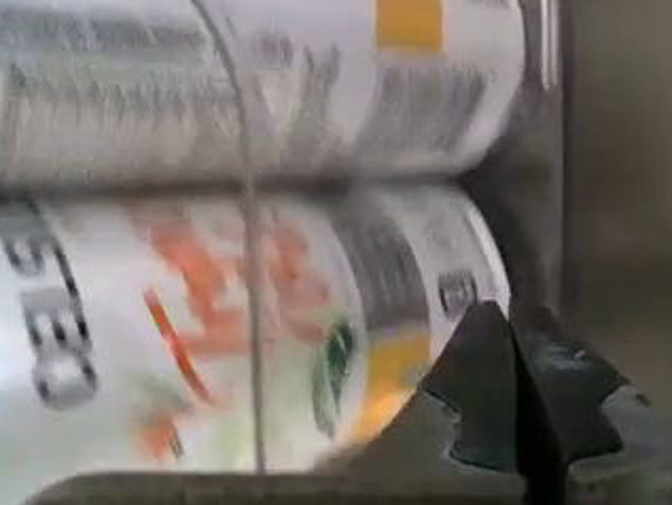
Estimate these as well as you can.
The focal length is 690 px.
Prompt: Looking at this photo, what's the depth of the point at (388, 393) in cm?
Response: Its depth is about 13.7 centimetres.

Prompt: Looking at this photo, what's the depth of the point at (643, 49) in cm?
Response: Its depth is about 13.1 centimetres.

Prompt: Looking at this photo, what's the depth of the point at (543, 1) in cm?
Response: Its depth is about 14.5 centimetres.

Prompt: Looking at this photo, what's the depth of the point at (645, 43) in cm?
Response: Its depth is about 13.0 centimetres.

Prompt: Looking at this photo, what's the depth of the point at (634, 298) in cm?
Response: Its depth is about 13.9 centimetres.

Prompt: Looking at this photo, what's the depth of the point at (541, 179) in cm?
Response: Its depth is about 15.4 centimetres.

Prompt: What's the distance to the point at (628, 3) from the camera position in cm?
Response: Close to 13.2 centimetres.

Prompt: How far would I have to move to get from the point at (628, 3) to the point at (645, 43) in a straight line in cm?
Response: The distance is about 0.9 centimetres.

